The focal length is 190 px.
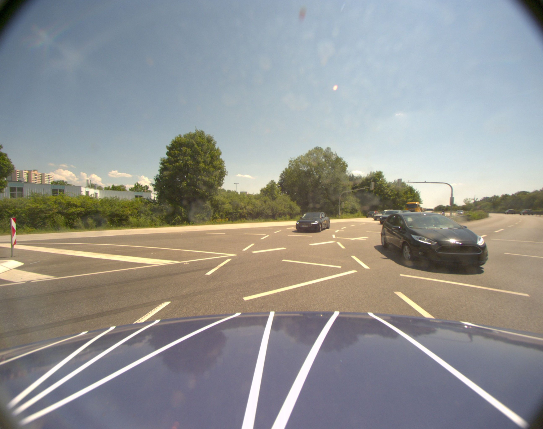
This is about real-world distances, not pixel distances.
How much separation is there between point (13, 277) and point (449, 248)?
12.4 metres

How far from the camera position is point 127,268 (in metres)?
6.06

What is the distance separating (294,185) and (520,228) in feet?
98.8

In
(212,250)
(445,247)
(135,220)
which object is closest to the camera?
(445,247)

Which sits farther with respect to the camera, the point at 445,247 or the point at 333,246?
the point at 333,246

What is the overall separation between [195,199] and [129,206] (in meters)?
7.36

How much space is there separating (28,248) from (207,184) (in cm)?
1768

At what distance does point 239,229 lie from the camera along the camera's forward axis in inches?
675

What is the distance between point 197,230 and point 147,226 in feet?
30.2

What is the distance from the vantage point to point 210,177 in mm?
25770

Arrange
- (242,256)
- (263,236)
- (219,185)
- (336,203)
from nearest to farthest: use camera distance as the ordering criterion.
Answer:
1. (242,256)
2. (263,236)
3. (219,185)
4. (336,203)

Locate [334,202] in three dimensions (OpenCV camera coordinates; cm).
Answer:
(1493, -329, 4588)

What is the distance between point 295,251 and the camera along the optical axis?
8.00m

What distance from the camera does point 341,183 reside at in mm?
38947

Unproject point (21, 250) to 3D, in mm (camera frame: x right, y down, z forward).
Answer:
(-11723, 1556, 8913)

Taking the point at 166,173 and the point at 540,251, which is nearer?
the point at 540,251

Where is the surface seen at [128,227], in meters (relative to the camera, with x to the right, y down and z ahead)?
(-16.15, 1.17, 21.31)

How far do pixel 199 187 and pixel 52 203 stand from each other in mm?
14545

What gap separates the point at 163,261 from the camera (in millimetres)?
6804

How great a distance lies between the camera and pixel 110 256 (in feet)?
24.7

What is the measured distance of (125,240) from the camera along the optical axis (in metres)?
11.3

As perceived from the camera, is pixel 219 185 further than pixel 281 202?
No

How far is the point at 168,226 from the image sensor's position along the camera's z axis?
853 inches
